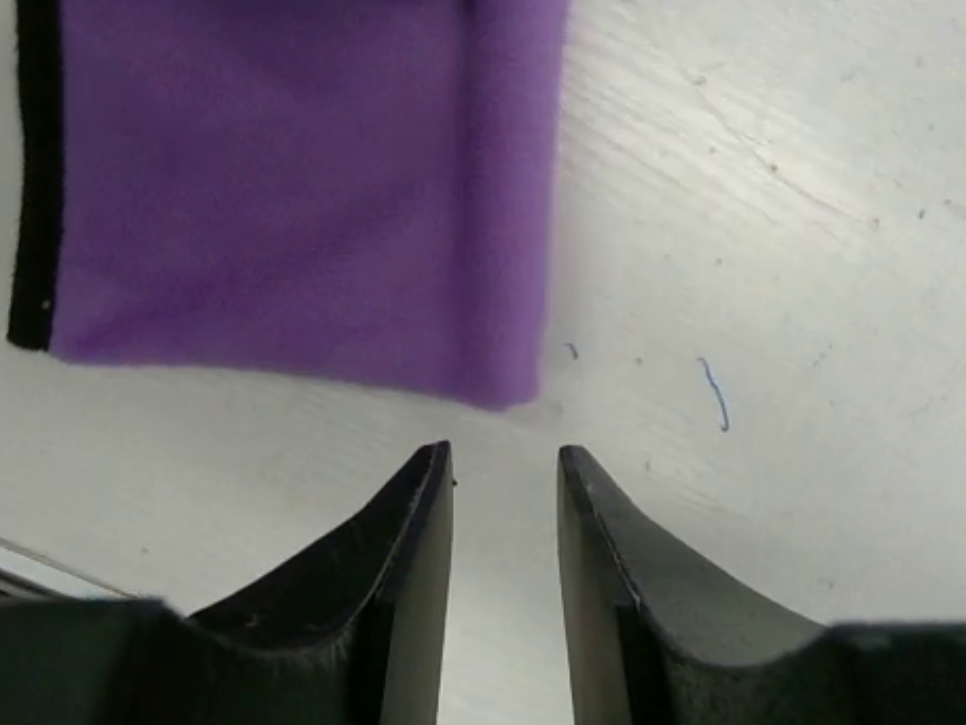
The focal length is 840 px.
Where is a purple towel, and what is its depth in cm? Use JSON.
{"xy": [293, 181], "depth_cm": 21.6}
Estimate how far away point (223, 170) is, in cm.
21.4
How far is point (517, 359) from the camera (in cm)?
22.6
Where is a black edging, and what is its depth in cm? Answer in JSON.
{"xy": [43, 34], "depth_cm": 20.9}
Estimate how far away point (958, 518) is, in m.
0.26
